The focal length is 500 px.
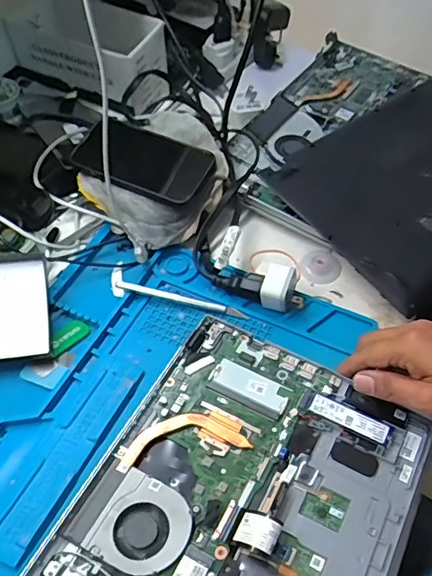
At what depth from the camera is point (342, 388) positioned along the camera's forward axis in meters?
0.439

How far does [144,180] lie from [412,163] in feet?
1.042

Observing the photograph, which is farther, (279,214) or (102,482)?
(279,214)

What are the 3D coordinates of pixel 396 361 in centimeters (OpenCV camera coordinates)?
(14.7, 6.0, 39.1)

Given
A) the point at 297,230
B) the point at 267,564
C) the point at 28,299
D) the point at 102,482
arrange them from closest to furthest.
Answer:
the point at 267,564
the point at 102,482
the point at 28,299
the point at 297,230

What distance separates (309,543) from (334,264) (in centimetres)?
29.6

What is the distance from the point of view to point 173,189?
21.12 inches

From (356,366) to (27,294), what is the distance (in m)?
0.313

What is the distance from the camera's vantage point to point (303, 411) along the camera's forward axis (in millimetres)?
424

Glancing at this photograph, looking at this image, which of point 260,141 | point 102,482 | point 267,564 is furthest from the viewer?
point 260,141

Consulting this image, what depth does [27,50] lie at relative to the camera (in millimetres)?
700

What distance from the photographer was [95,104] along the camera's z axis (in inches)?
27.43

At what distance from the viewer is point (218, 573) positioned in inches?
13.56

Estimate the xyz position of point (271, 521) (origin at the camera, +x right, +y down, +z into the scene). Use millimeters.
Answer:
(41, 172, 343)

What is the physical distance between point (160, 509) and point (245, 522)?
0.068 m

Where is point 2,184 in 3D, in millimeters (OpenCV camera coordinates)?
(-226, -107, 563)

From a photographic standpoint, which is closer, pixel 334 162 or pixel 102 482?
pixel 102 482

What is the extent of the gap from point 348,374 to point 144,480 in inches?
7.85

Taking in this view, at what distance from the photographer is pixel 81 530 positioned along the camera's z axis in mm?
362

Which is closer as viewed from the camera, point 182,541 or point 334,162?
point 182,541

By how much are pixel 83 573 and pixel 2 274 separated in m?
0.283

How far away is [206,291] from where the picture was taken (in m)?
0.526

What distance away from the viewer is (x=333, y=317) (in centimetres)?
50.4
